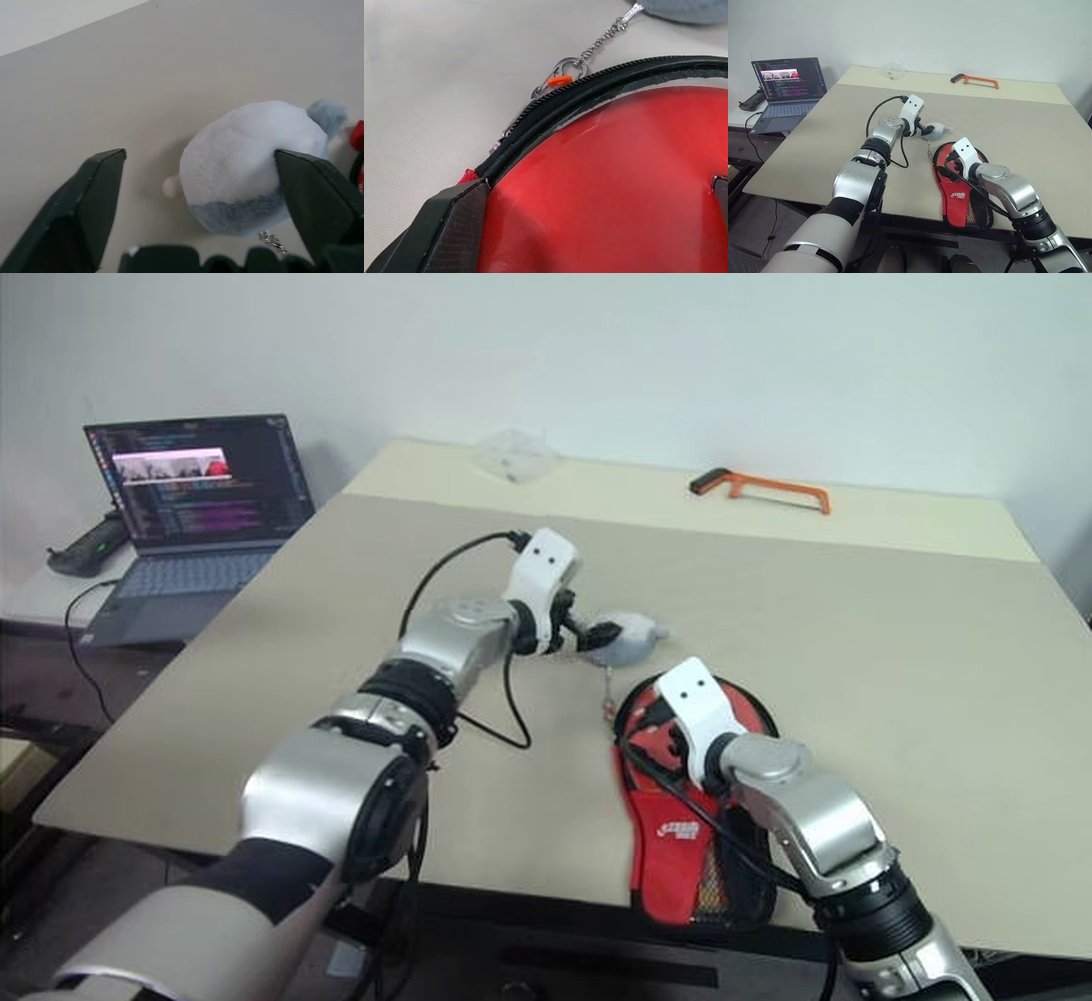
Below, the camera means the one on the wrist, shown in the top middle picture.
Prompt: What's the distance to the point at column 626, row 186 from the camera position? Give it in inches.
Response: ~3.9 inches.

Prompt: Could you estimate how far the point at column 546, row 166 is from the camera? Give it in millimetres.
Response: ~103 millimetres.

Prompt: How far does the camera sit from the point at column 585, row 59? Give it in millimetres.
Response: ~147 millimetres.

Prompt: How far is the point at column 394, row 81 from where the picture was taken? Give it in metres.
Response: ~0.142 metres.

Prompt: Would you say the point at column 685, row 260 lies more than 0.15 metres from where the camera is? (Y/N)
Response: N.

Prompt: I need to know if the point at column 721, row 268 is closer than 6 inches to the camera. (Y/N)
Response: Y.

